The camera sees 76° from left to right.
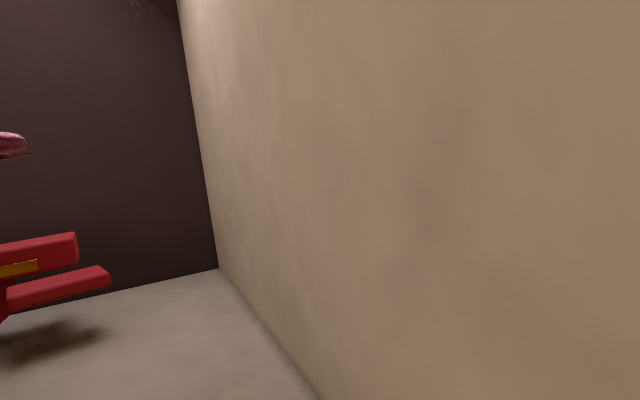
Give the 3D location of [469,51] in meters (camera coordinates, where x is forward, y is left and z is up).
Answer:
(0.437, -0.160, 0.159)

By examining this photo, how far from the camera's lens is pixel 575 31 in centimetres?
33.2

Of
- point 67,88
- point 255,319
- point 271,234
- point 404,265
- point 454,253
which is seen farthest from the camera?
point 67,88

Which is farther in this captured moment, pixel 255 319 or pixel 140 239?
pixel 140 239

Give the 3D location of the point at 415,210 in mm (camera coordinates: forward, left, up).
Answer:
(574, -135, -15)

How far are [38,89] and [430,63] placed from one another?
243.4 centimetres

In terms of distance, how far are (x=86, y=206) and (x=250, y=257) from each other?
1.262 m

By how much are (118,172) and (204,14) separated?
3.766ft

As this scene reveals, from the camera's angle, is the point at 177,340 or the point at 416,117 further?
the point at 177,340

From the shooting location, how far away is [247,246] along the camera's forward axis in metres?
1.701

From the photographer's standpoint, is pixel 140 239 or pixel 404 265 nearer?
pixel 404 265

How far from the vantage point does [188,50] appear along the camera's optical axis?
2.328m

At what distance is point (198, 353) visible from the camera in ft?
4.933

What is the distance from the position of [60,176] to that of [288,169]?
1.844 meters

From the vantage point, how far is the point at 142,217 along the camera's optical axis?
2464mm

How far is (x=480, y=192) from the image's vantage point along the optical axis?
1.496 feet

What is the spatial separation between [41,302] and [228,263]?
2.906ft

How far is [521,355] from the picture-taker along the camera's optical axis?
440 millimetres

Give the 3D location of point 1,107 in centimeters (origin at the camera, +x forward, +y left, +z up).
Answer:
(215.8, 168.6, 49.0)

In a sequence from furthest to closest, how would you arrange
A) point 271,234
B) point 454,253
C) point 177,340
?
point 177,340 → point 271,234 → point 454,253

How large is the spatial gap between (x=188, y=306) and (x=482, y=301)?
179.9 cm

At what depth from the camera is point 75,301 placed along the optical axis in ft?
7.667

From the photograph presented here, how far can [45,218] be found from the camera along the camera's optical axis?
2.268 meters
